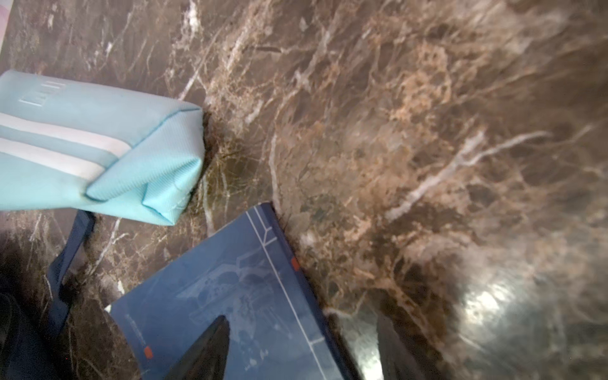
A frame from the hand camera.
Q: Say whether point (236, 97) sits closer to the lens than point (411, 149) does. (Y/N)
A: N
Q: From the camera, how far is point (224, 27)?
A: The camera is 12.9 centimetres from point (224, 27).
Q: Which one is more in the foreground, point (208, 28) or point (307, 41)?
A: Point (307, 41) is in front.
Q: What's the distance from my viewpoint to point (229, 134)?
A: Looks like 13.0 centimetres.
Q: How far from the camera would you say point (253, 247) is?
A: 11.4 centimetres, roughly.
